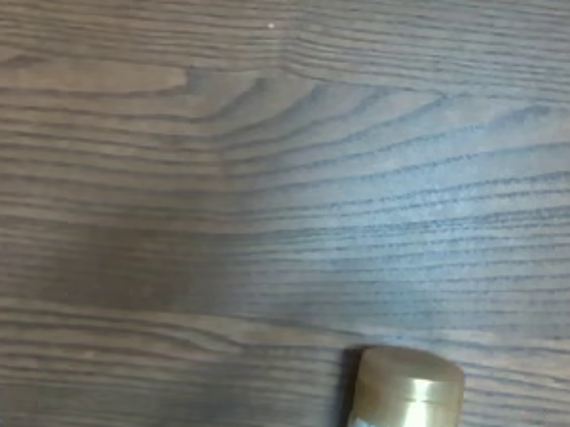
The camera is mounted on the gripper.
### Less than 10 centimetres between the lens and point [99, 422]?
Nope

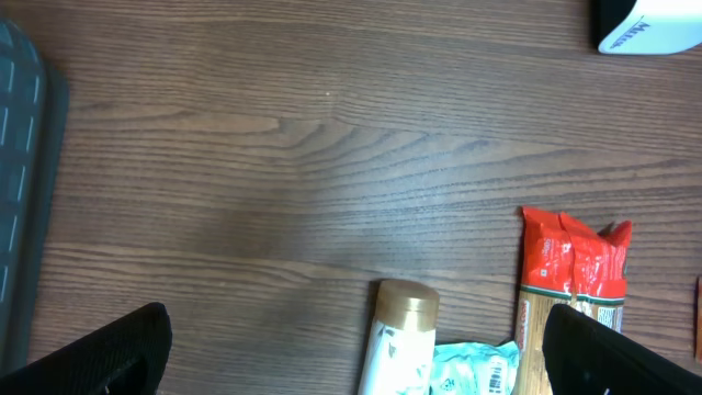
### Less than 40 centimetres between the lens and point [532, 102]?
Yep

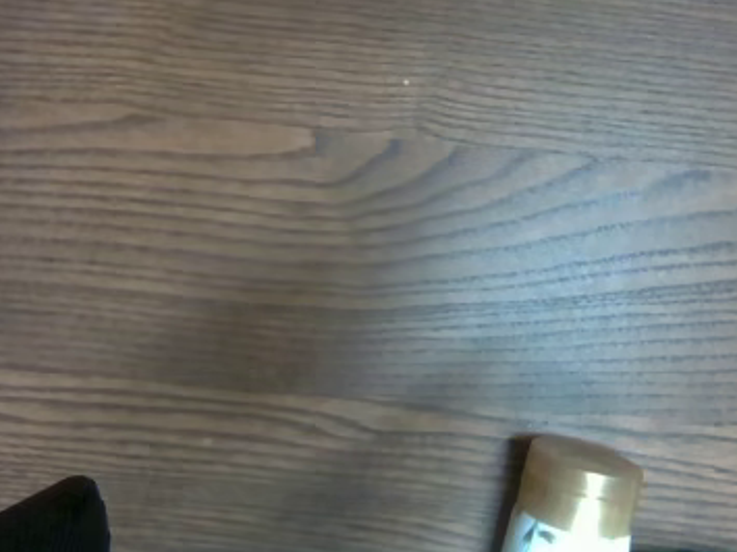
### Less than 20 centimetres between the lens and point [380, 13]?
Nope

